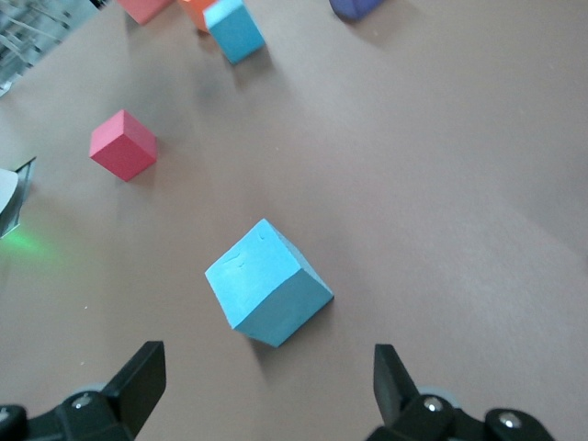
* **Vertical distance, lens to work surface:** 25.7 centimetres.
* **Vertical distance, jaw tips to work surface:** 10.9 centimetres.
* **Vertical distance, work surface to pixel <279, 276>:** 6.1 centimetres.
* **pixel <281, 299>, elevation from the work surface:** 4.7 centimetres.
